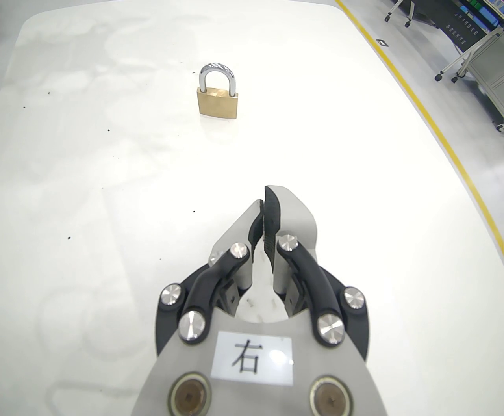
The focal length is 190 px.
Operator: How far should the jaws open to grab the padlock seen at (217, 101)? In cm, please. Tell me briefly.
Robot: For the padlock seen at (217, 101), the width is 4.2 cm.
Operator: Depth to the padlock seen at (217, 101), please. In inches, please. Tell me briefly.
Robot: The padlock seen at (217, 101) sits 8.1 in from the camera.
